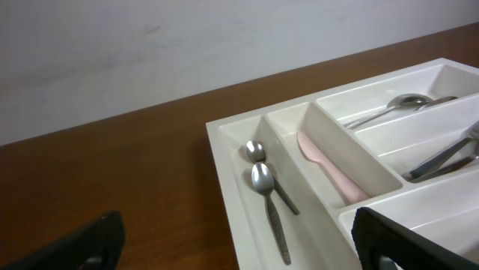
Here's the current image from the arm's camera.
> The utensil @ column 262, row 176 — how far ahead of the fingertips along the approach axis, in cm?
approximately 19.1 cm
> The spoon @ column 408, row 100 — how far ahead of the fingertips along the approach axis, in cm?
approximately 32.3 cm
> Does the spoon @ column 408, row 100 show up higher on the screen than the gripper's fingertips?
yes
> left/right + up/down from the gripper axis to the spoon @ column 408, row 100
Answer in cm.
right: 28.4 cm; down: 5.3 cm
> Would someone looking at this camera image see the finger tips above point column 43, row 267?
yes
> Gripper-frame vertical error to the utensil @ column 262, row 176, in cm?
down: 11.5 cm
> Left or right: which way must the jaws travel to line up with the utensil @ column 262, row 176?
right
